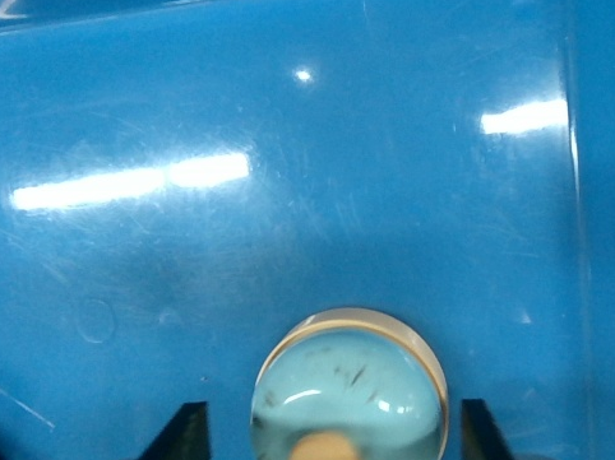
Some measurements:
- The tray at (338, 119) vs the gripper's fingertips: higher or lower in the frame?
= higher
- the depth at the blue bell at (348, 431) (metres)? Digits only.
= 0.132
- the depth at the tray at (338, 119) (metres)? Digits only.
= 0.164
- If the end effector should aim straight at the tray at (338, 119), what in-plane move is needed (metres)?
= 0.002 to the right / 0.098 up
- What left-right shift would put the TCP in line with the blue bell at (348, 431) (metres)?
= 0.006 to the right
